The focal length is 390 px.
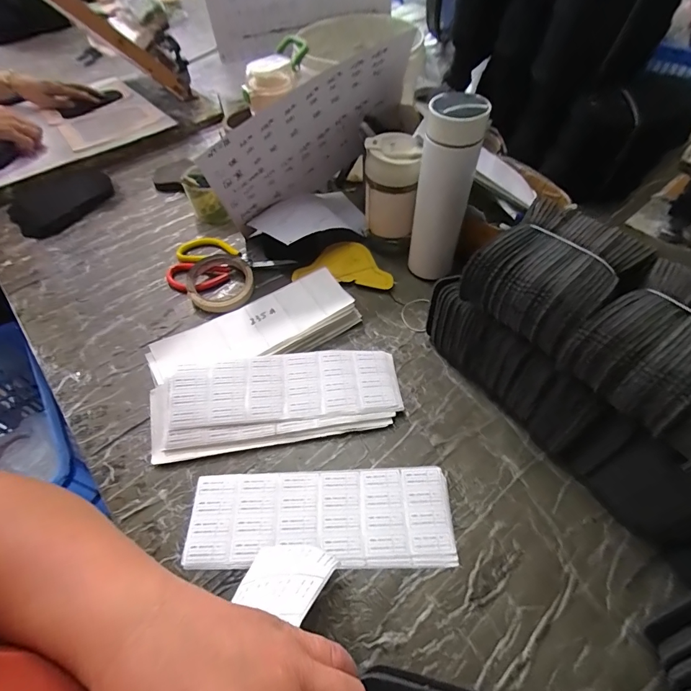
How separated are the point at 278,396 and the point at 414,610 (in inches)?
9.68

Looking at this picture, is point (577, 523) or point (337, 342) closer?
point (577, 523)

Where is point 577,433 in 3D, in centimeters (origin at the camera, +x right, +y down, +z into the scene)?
(21.9, 8.3, 36.5)

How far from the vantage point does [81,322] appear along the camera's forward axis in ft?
1.787

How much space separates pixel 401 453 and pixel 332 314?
0.194 meters

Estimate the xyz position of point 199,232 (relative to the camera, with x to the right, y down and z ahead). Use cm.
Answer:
(-24.8, -19.2, 65.5)

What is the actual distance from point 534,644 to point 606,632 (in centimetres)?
6.2

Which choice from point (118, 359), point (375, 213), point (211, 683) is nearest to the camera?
point (211, 683)

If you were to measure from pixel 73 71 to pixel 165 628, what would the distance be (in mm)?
1372

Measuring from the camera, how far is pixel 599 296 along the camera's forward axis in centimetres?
32.0

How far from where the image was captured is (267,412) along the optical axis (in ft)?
1.430

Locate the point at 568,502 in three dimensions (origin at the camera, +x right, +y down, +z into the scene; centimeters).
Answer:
(22.3, 15.7, 38.7)

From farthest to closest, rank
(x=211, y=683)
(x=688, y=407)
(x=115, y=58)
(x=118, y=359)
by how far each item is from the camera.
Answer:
1. (x=115, y=58)
2. (x=118, y=359)
3. (x=688, y=407)
4. (x=211, y=683)

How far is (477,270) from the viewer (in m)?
0.366

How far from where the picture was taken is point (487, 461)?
0.414m

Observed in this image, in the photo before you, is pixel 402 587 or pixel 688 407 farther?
pixel 402 587

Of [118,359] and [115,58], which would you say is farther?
[115,58]

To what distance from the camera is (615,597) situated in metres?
0.338

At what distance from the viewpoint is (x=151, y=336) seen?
525 millimetres

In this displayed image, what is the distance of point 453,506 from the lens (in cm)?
38.9

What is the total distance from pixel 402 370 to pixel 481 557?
216 mm

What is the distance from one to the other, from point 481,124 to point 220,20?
48.5cm

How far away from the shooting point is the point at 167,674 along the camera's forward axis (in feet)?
0.598
